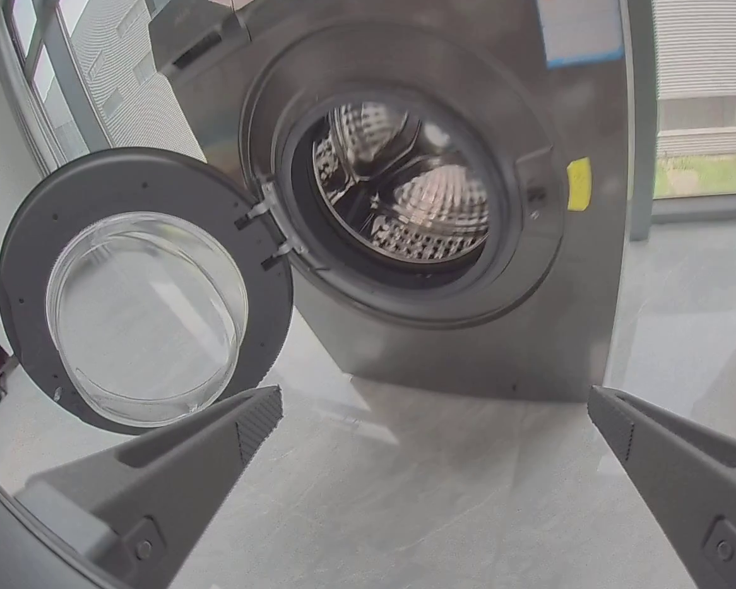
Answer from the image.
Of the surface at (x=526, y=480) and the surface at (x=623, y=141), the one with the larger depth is the surface at (x=526, y=480).
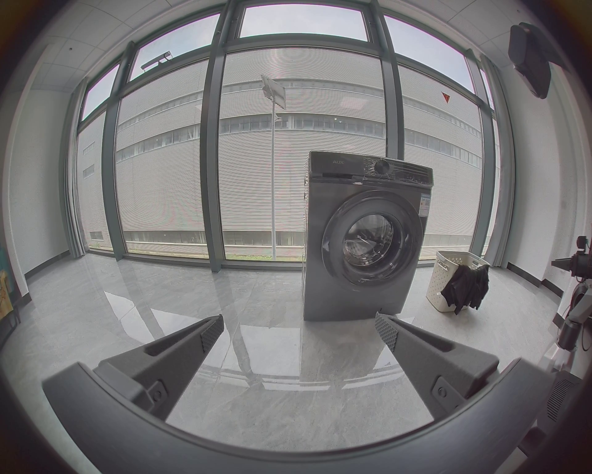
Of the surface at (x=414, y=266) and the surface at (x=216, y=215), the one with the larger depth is the surface at (x=216, y=215).
